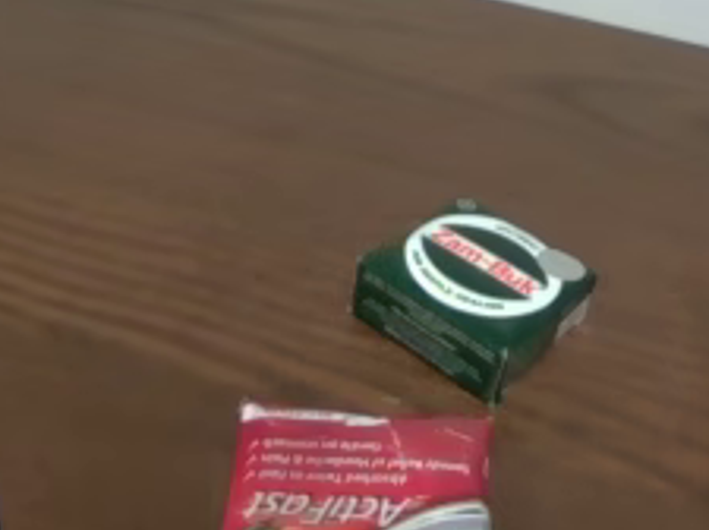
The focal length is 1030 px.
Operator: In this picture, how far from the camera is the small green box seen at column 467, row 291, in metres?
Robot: 0.343
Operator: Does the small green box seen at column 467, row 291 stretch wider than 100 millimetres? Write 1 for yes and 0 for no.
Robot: 0
